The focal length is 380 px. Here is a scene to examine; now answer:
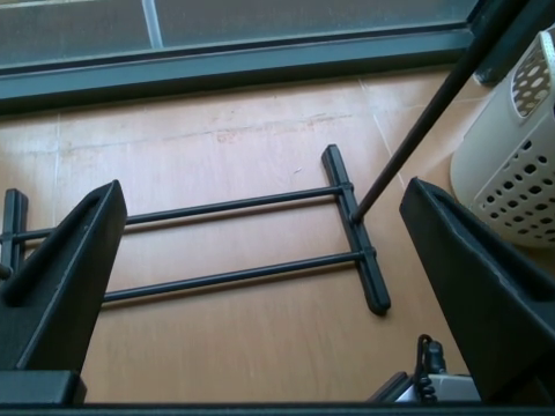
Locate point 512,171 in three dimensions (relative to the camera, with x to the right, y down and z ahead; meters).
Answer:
(0.434, -0.068, 0.746)

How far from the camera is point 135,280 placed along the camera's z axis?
0.777 m

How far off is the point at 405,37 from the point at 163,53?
67.5 cm

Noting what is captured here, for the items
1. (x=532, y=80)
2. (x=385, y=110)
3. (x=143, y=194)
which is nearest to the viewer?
(x=532, y=80)

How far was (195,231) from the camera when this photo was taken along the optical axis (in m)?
0.838

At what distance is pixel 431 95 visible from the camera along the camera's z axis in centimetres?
109.5

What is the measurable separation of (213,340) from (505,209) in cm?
65.3

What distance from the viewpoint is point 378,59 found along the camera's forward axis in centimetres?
106.5

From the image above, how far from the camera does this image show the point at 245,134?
3.173ft

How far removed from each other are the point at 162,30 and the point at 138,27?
59mm

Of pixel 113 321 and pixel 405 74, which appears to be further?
pixel 405 74

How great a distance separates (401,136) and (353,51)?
272 millimetres

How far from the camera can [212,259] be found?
816mm

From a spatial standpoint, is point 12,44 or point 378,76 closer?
point 12,44

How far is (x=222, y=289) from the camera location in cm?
79.3

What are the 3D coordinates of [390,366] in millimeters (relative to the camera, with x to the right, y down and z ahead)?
(218, 311, 762)

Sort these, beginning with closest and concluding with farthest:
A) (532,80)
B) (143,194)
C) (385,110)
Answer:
(532,80) < (143,194) < (385,110)

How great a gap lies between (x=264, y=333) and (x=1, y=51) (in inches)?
36.01

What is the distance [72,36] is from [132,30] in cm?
14.6

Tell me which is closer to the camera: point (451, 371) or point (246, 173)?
point (451, 371)

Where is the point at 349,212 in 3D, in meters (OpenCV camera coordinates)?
(0.160, 0.008, 0.877)

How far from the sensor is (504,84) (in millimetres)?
742

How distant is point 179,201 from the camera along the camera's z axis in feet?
2.830
